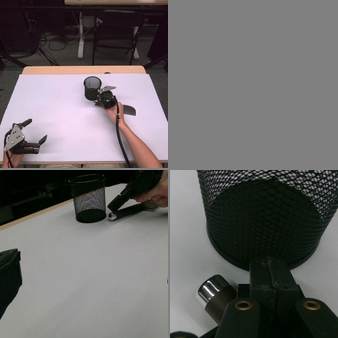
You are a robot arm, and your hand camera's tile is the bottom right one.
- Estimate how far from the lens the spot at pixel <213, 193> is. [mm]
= 98
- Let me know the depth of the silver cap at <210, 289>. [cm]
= 9.4
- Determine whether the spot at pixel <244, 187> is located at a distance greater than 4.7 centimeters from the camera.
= yes
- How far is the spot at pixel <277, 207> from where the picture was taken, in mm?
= 88
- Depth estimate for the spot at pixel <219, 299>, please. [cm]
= 9.1
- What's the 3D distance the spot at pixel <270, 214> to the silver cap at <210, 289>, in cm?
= 4.4
